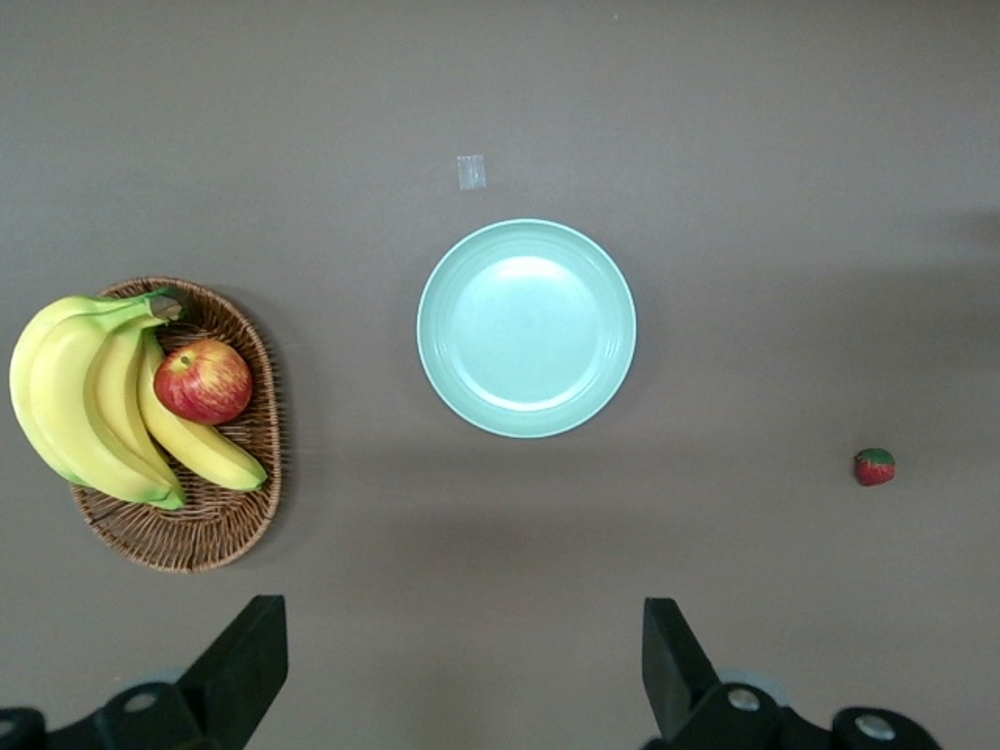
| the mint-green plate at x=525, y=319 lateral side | right |
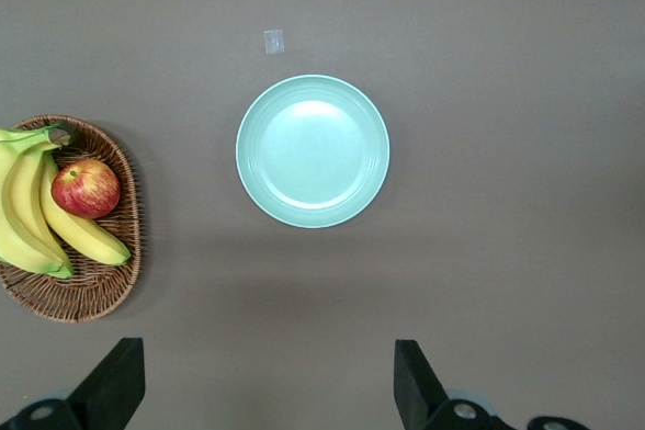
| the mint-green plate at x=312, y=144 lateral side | right |
